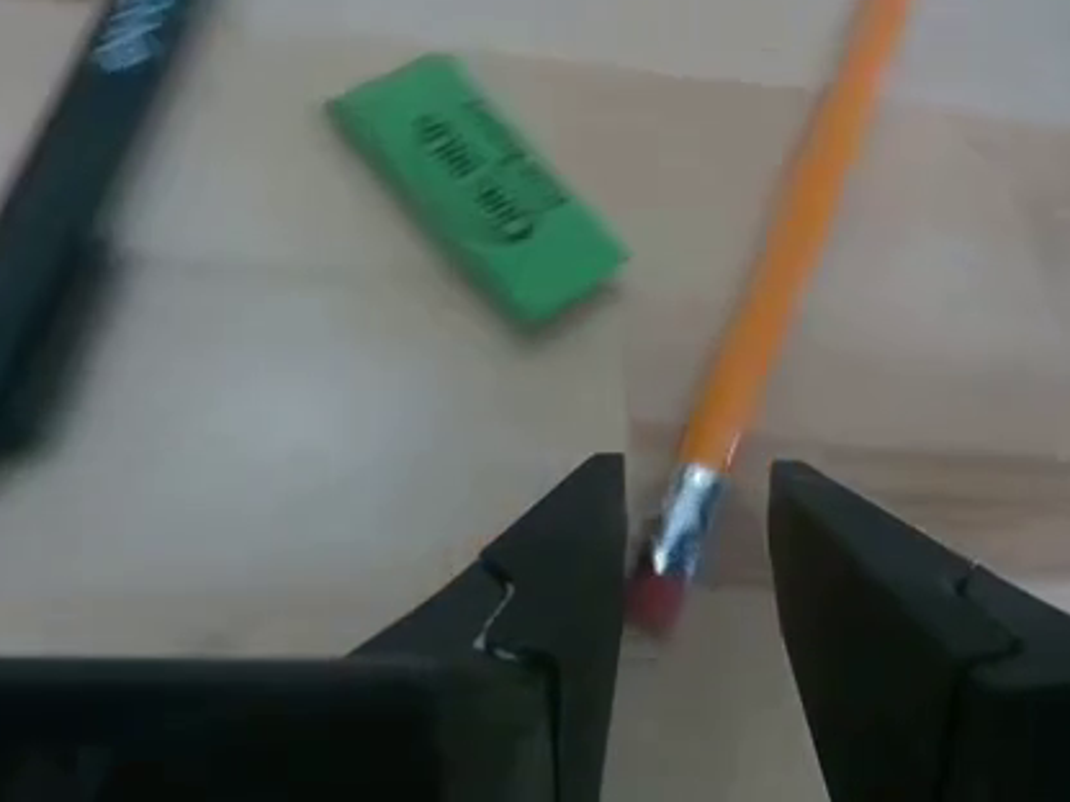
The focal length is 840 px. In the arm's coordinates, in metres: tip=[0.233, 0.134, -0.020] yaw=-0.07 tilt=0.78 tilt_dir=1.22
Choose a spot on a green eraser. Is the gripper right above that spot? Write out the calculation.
Green eraser: at (479, 183)
Where the gripper would land: (698, 485)
Offset right in the image ≈ -0.032 m
Offset up in the image ≈ 0.039 m
Image right, in the arm's axes = (cos(yaw), sin(yaw)) = (cos(-0.07), sin(-0.07)) = (0.998, -0.070)
Image up, in the arm's axes = (-sin(yaw), cos(yaw)) = (0.070, 0.998)
Move = offset right × image right + offset up × image up = -0.032 × (0.998, -0.070) + 0.039 × (0.070, 0.998) = (-0.029, 0.041) m
Target = tip + move = (0.233, 0.134) + (-0.029, 0.041) = (0.204, 0.175) m
Distance to move = √((-0.029)² + 0.041²) = 0.050 m
Lined up (within 0.02 m)? 0.050 ≥ 0.02, so no
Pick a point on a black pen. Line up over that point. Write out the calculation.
Black pen: at (65, 160)
Where the gripper would land: (698, 485)
Offset right in the image ≈ -0.082 m
Offset up in the image ≈ 0.034 m
Image right, in the arm's axes = (cos(yaw), sin(yaw)) = (cos(-0.07), sin(-0.07)) = (0.998, -0.070)
Image up, in the arm's axes = (-sin(yaw), cos(yaw)) = (0.070, 0.998)
Move = offset right × image right + offset up × image up = -0.082 × (0.998, -0.070) + 0.034 × (0.070, 0.998) = (-0.079, 0.040) m
Target = tip + move = (0.233, 0.134) + (-0.079, 0.040) = (0.154, 0.174) m
Distance to move = √((-0.079)² + 0.040²) = 0.089 m
Already lined up (within 0.02 m)? 0.089 ≥ 0.02, so no
